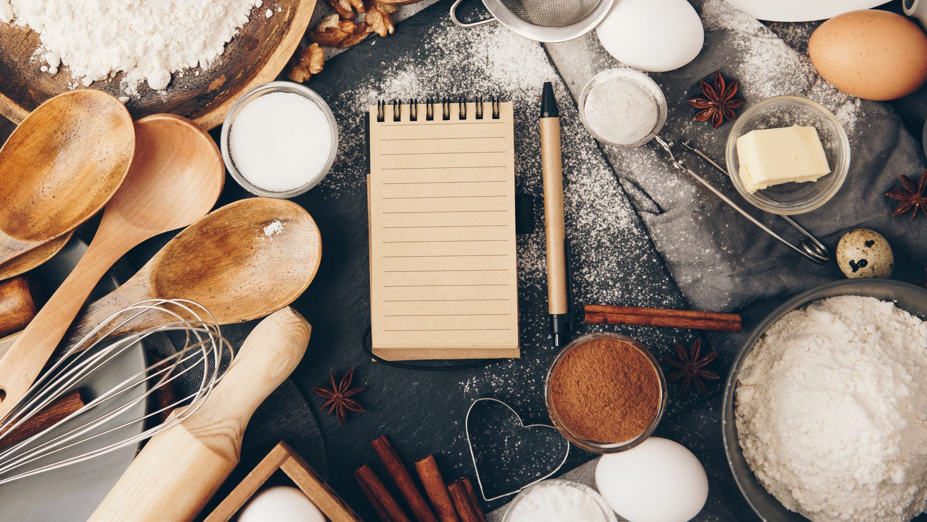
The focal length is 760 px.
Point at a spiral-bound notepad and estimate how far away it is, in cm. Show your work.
Position in the image: (442, 230)
Endpoints: (439, 103), (446, 357)
Size in the image = √((446 - 439)² + (357 - 103)²) = 254 px
True size ≈ 13.6 cm
Distance = focal length · true size / size in the image = 760 · 13.6 / 254 = 40.7 cm
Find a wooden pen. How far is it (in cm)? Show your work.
Position in the image: (555, 219)
Endpoints: (547, 81), (560, 346)
Size in the image = √((560 - 547)² + (346 - 81)²) = 265 px
True size ≈ 14.1 cm
Distance = focal length · true size / size in the image = 760 · 14.1 / 265 = 40.4 cm
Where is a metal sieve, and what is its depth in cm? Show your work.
Position in the image: (643, 123)
Endpoints: (588, 81), (825, 263)
Size in the image = √((825 - 588)² + (263 - 81)²) = 299 px
True size ≈ 15.9 cm
Distance = focal length · true size / size in the image = 760 · 15.9 / 299 = 40.4 cm
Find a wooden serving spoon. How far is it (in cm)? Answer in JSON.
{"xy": [123, 225], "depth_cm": 40.1}
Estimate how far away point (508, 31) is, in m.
0.425
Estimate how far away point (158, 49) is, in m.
0.402
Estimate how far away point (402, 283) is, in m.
0.407
